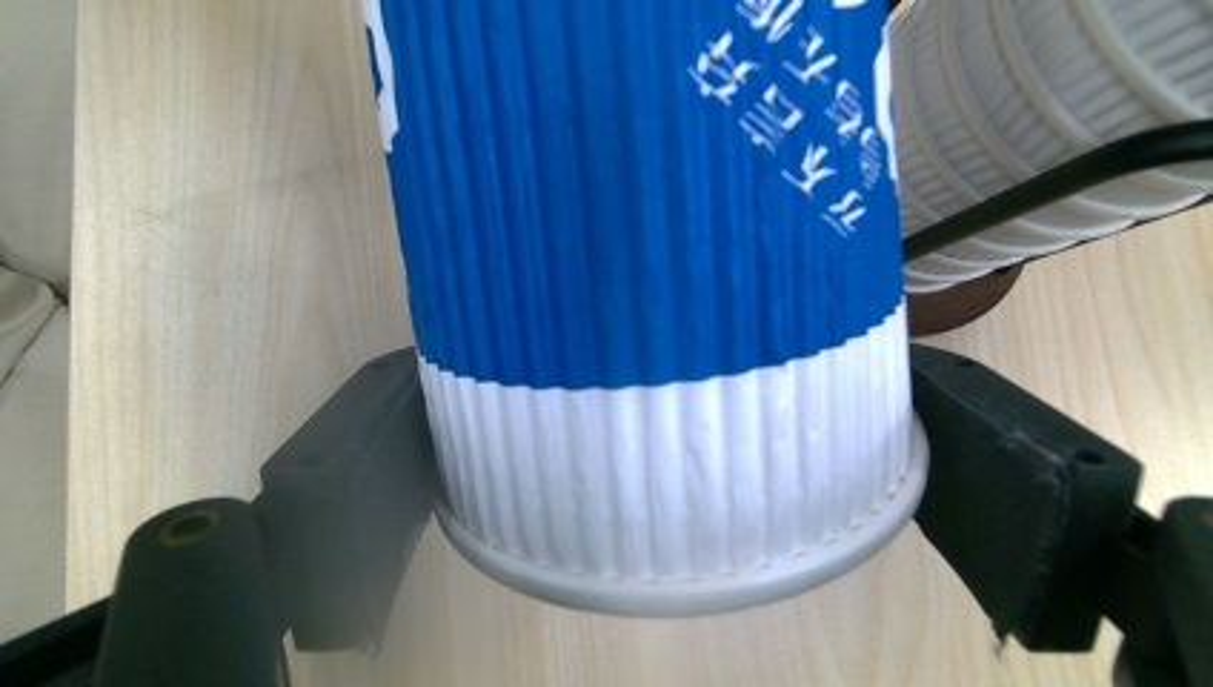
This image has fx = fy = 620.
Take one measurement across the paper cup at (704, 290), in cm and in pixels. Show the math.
Actual span ≈ 5.1 cm
Edges: (416, 318), (900, 272)
Apparent span = sqrt((900 - 416)^2 + (318 - 272)^2) = 486 px
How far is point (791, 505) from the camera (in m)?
0.06
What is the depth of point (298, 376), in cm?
19.4
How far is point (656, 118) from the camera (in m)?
0.05
